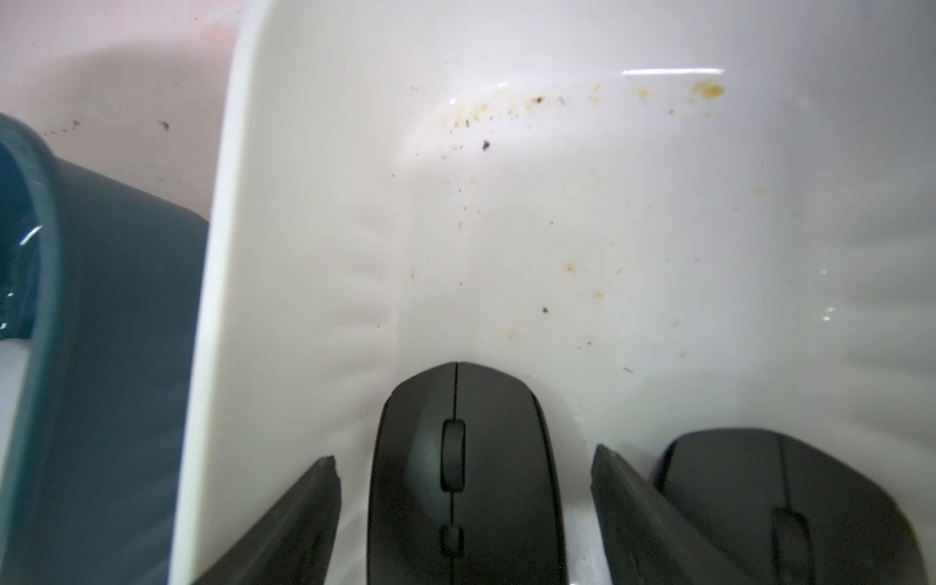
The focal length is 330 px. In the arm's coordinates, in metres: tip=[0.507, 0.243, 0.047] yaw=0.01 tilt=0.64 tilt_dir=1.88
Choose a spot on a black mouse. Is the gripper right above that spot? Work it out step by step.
Black mouse: at (459, 507)
Where the gripper would land: (465, 472)
Offset right in the image ≈ 0.000 m
Offset up in the image ≈ -0.006 m
Image right, in the arm's axes = (cos(yaw), sin(yaw)) = (cos(0.01), sin(0.01)) = (1.000, 0.010)
Image up, in the arm's axes = (-sin(yaw), cos(yaw)) = (-0.010, 1.000)
Move = offset right * image right + offset up * image up = 0.000 * (1.000, 0.010) + (-0.006) * (-0.010, 1.000) = (0.000, -0.006) m
Goal = tip + move = (0.507, 0.243) + (0.000, -0.006) = (0.507, 0.237) m
Length of the move = sqrt(0.000^2 + (-0.006)^2) = 0.006 m
Lined up (within 0.02 m)? 0.006 < 0.02, so yes
